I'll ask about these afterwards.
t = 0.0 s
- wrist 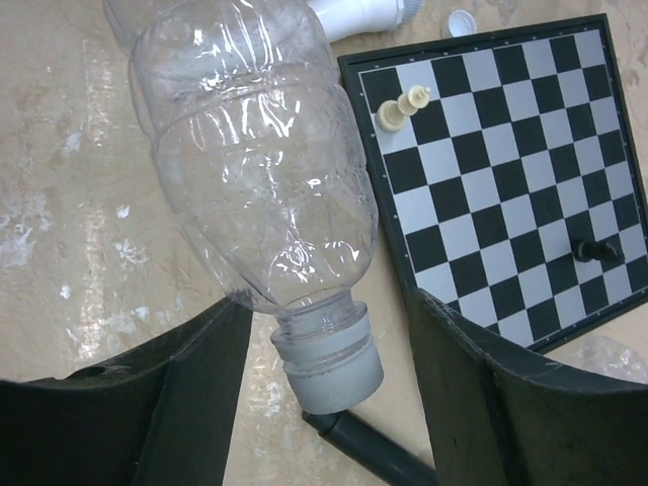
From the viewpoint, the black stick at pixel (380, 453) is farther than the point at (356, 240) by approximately 215 mm.
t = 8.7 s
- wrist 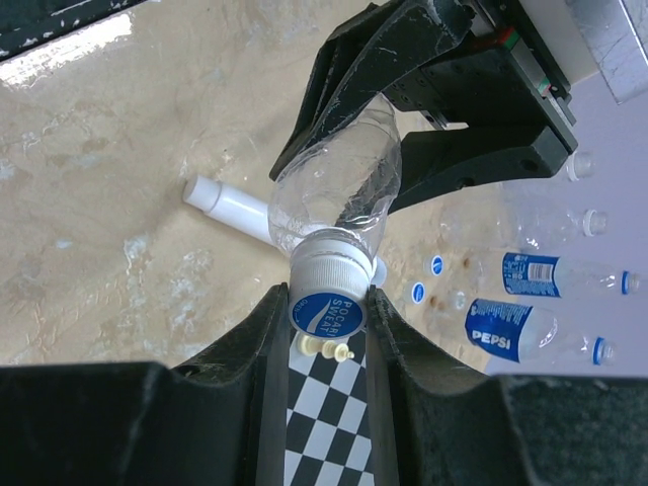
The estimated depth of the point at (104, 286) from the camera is 290 mm.
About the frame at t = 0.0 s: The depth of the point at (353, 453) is 324 mm.
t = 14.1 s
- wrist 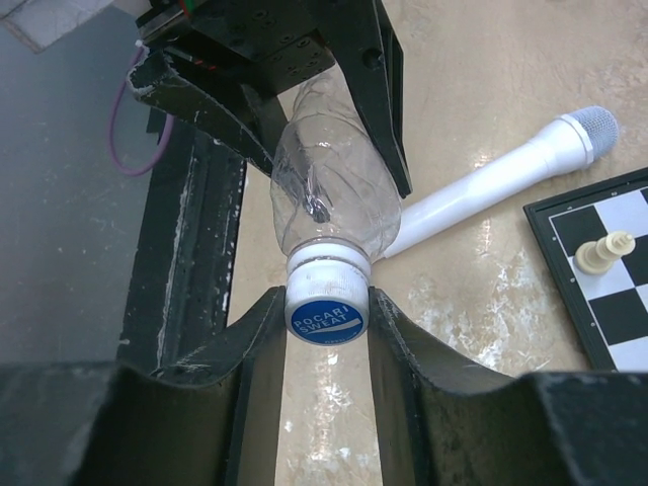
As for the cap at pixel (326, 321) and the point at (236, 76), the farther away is the point at (236, 76).
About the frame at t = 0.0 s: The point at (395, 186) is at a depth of 342 mm.
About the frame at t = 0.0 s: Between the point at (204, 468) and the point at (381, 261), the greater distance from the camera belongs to the point at (381, 261).
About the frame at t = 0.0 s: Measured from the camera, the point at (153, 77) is 105 mm away.
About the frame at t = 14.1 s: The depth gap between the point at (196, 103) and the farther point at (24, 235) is 298 mm.
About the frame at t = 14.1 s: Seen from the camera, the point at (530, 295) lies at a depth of 330 mm.
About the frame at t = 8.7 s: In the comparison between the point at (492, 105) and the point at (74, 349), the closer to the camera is the point at (492, 105).
